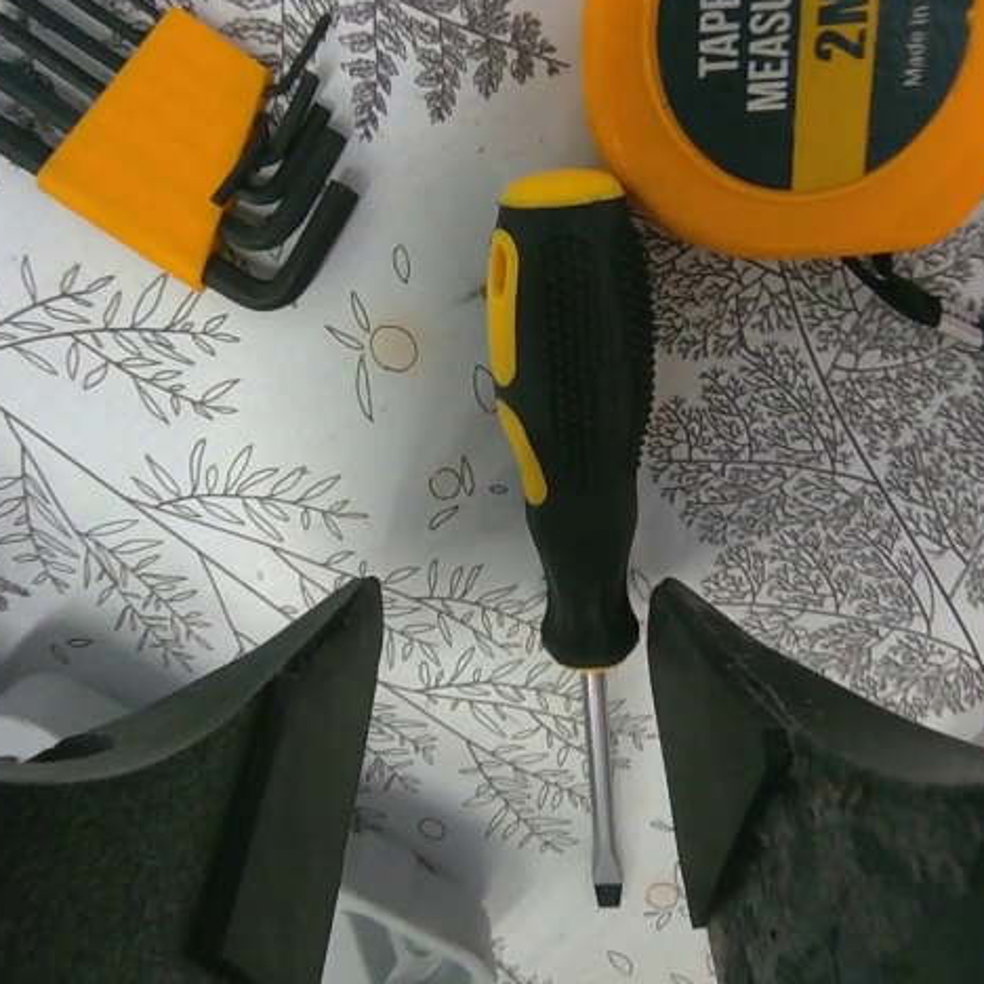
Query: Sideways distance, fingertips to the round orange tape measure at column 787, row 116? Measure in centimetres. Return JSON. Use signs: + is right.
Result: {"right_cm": 3.7}
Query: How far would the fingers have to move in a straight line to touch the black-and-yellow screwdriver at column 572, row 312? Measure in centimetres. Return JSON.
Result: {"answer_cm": 5.5}
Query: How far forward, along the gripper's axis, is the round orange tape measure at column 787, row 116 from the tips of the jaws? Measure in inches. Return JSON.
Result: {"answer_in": 1.0}
